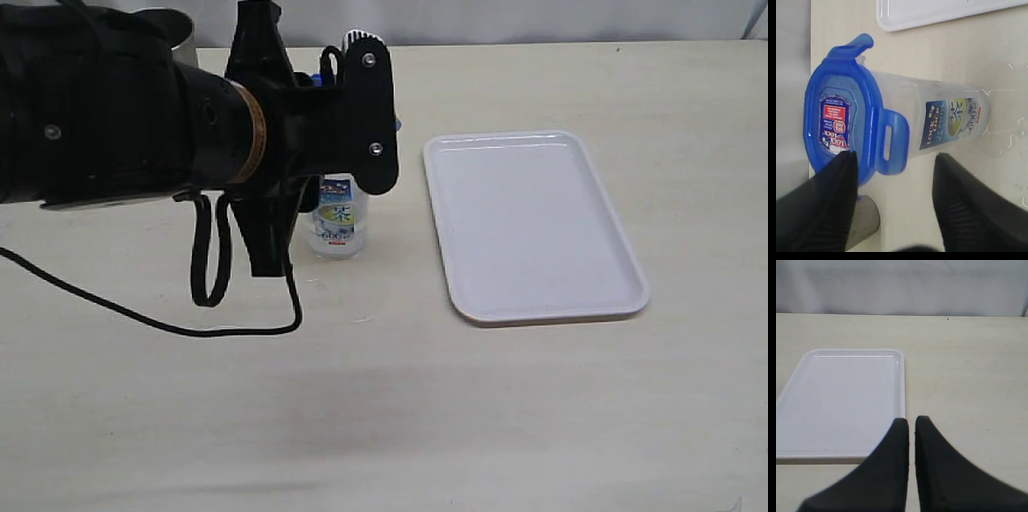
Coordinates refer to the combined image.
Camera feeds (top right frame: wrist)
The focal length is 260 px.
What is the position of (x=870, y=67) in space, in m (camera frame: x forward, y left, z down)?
(0.398, 0.049, -0.091)

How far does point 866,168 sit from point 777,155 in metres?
0.422

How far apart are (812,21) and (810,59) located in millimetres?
74

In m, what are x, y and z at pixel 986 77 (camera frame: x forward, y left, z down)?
(0.273, -0.089, -0.051)

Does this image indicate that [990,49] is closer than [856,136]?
No

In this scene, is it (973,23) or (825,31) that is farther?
(825,31)

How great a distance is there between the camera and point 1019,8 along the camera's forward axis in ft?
0.801

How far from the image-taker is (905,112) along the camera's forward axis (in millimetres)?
169

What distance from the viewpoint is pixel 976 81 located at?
28.2 cm

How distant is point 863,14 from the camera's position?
15.69 inches

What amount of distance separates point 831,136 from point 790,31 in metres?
0.407

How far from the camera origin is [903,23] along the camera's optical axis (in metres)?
0.340

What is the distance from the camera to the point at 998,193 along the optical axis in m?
0.278

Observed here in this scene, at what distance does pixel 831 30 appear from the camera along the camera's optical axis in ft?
1.518

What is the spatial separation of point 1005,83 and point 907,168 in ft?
0.576

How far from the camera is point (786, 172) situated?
519 mm

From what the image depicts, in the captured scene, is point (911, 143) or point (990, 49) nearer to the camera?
point (911, 143)
